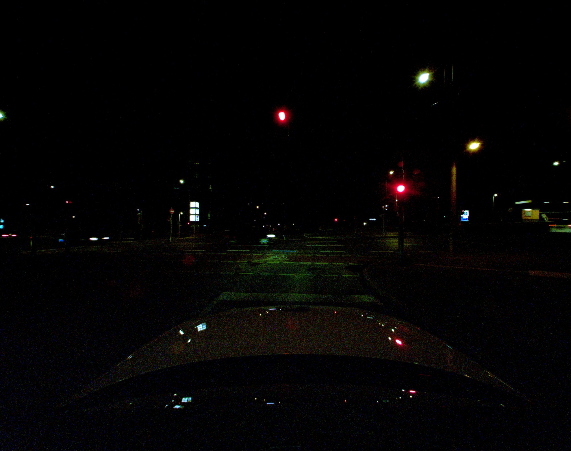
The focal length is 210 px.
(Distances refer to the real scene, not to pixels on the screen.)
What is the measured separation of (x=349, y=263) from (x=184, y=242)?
2123 centimetres

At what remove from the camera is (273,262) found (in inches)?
354

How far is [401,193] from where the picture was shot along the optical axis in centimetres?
850

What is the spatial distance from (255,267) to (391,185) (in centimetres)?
4836

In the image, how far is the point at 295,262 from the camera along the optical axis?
29.6 ft

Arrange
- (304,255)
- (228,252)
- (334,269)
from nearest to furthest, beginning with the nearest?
(334,269)
(304,255)
(228,252)

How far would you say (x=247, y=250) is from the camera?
13478mm

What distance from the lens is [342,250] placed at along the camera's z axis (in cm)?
1367

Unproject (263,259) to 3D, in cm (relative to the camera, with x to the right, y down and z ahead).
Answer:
(-121, 161, 1005)

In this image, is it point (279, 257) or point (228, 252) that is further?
point (228, 252)

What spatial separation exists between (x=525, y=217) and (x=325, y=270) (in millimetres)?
41837

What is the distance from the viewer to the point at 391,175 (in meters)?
48.8

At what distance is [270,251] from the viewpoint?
13.0 m

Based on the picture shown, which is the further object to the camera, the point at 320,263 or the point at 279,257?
the point at 279,257

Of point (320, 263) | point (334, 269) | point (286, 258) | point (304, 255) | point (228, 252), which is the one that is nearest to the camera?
point (334, 269)

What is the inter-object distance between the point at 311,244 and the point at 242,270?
11033mm

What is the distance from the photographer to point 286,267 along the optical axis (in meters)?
8.05

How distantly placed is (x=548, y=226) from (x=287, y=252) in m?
22.5

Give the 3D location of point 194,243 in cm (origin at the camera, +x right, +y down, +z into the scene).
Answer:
(-936, 190, 2110)

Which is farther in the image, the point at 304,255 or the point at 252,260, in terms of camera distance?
the point at 304,255

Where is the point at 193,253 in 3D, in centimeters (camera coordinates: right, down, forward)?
(-548, 167, 1227)

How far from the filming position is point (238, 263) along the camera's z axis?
8926 mm

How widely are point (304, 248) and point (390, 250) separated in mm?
5475
